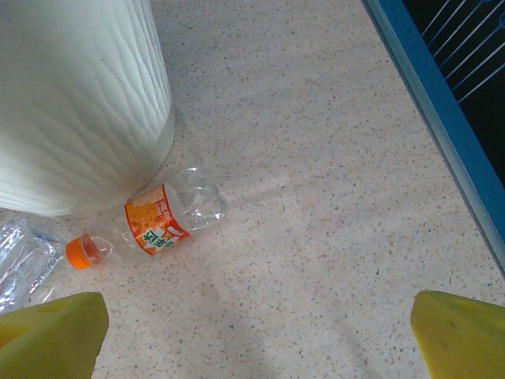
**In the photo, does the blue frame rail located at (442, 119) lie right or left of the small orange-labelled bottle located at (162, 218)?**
right

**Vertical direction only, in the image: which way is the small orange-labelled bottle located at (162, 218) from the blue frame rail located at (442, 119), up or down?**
down

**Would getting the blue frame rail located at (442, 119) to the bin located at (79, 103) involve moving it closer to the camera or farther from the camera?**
closer

